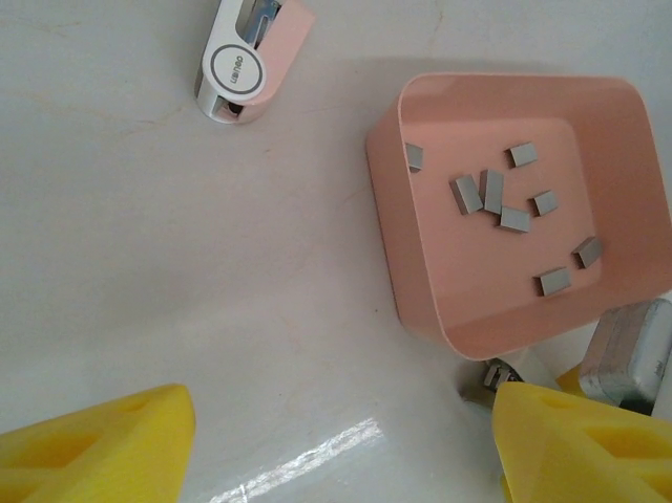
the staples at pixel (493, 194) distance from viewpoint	24 cm.
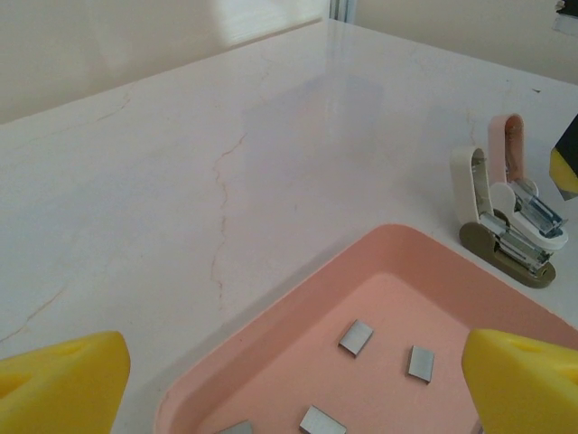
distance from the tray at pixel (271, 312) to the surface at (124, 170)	24 cm.
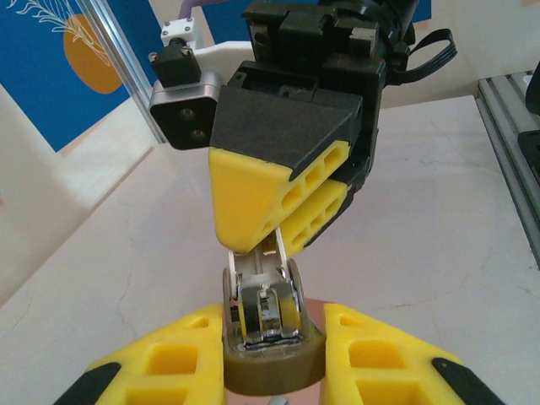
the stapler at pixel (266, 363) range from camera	7 cm.
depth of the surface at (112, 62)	77 cm.
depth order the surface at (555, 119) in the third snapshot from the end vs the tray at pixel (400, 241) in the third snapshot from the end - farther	The surface at (555, 119) in the third snapshot from the end.
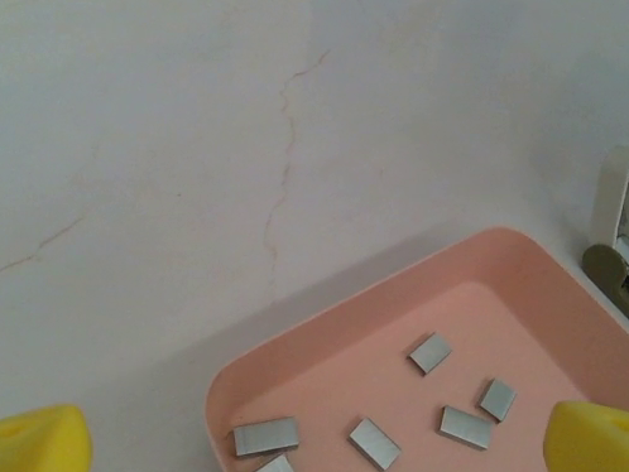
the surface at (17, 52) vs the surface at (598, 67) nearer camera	The surface at (17, 52).
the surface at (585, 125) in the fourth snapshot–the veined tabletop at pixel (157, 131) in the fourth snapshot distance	32 cm.
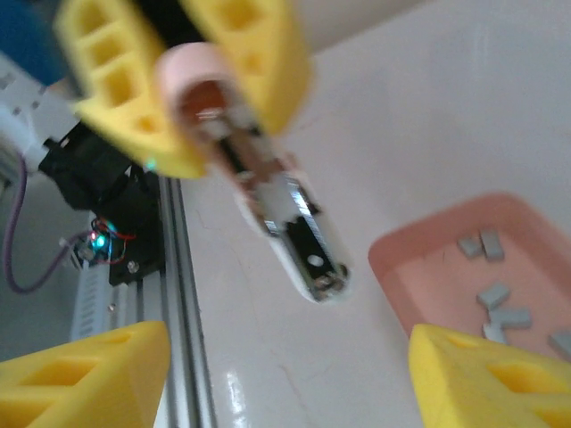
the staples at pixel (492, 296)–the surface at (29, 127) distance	43 cm.
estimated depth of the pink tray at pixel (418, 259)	31 cm.
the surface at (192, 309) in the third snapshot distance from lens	39 cm.
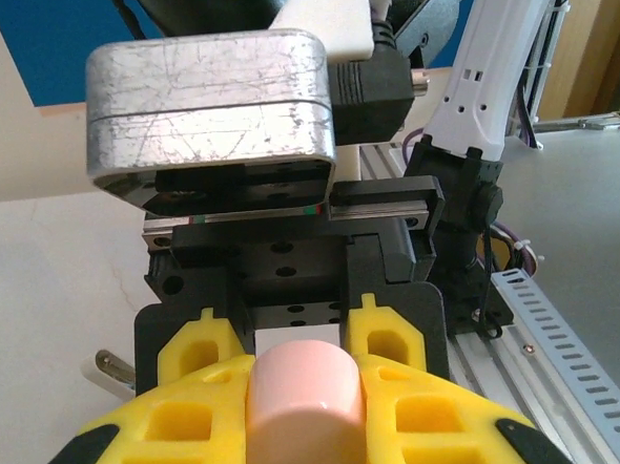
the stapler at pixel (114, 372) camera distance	32 cm.
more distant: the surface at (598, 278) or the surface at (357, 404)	The surface at (598, 278).
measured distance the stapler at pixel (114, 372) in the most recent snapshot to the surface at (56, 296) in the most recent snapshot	21 cm.
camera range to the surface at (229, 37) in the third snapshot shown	69 cm.
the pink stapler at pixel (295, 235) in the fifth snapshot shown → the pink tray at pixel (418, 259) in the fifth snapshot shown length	21 cm.
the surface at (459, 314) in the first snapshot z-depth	23 cm.
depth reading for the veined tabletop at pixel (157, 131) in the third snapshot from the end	32 cm.
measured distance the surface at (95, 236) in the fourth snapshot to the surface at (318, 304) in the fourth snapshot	13 cm.
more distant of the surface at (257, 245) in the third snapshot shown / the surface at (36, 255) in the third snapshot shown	The surface at (36, 255) in the third snapshot shown.
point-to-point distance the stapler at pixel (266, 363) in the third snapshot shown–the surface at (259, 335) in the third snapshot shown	1 cm.
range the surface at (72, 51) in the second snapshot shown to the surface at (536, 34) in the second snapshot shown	66 cm.
